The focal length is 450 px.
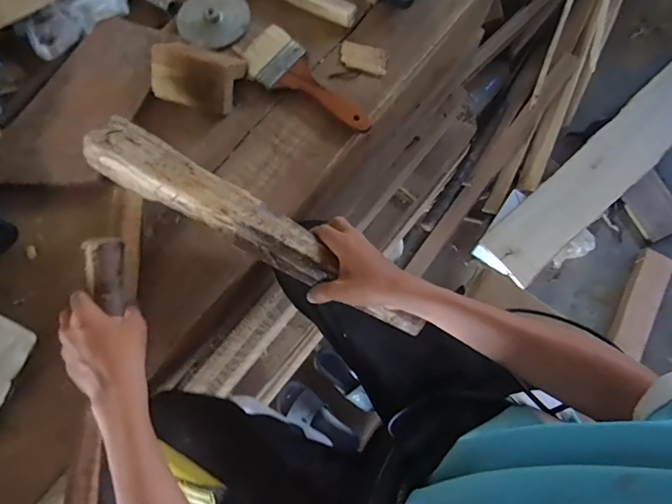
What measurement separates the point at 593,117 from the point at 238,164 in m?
1.005

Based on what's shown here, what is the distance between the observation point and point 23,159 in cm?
53.1

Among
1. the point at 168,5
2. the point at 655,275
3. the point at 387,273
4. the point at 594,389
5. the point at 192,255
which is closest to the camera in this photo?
the point at 594,389

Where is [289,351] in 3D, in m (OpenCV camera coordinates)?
(-0.095, 0.206, 0.917)

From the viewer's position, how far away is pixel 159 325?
0.483 metres

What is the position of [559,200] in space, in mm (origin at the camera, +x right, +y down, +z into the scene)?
(535, -123, 1057)

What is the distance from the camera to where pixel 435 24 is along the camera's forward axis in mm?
581

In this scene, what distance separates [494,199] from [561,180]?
15.8 centimetres

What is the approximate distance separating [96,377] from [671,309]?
3.863 feet

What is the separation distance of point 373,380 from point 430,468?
13.7 centimetres

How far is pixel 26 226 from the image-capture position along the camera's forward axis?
1.726 feet

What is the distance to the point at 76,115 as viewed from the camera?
0.548 m

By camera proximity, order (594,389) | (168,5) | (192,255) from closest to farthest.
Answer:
(594,389), (192,255), (168,5)

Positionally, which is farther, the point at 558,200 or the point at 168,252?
the point at 558,200

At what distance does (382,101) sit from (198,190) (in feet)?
0.827

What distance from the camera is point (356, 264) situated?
0.425 metres

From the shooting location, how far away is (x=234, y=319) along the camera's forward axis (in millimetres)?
604

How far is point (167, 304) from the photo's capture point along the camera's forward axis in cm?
48.7

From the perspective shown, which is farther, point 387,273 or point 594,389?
point 387,273

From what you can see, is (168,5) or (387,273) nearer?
(387,273)

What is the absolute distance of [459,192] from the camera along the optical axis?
1096mm

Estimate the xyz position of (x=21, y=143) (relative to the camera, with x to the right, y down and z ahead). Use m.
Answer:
(-0.370, -0.127, 0.544)

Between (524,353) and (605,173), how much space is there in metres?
0.914
